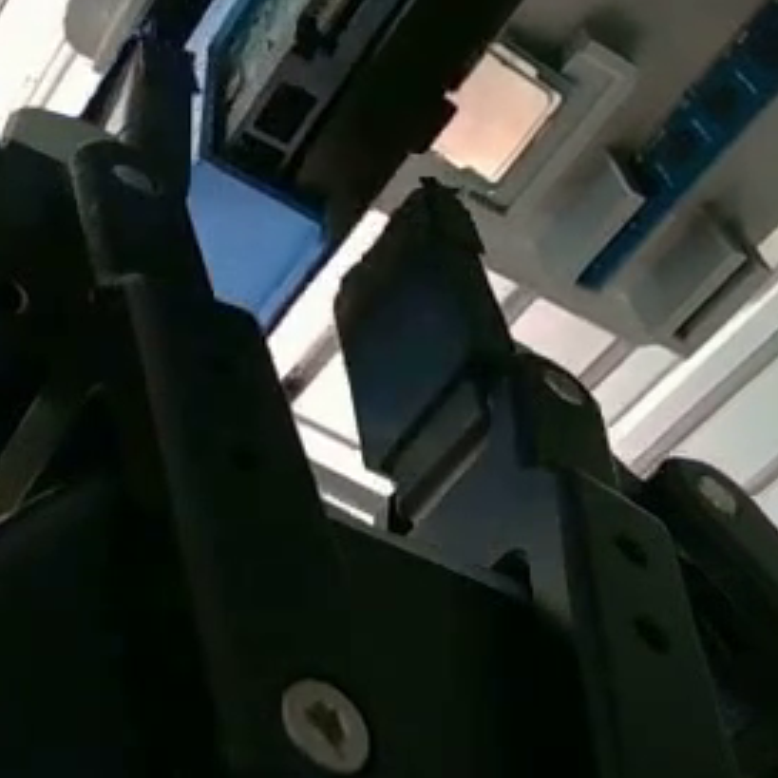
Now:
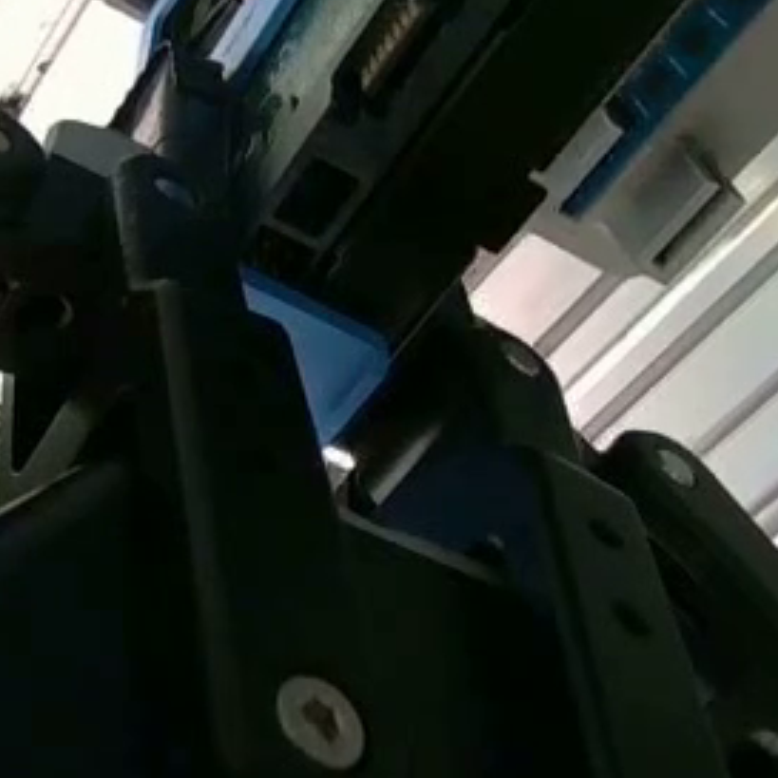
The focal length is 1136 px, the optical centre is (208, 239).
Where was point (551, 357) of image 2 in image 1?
hidden
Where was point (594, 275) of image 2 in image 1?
[611, 339]
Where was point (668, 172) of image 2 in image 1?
[691, 242]
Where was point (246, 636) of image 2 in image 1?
on the gripper
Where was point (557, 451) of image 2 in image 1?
on the gripper
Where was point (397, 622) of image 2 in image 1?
on the gripper
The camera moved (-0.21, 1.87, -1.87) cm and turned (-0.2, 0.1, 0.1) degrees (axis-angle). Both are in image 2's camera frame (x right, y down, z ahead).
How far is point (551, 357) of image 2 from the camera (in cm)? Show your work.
Same point in image 1: hidden, so can't triangulate
Estimated depth ~ 39.7 cm
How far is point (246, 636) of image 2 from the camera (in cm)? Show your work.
Same point in image 1: it moves with the camera, so can't triangulate
Estimated depth ~ 6.8 cm
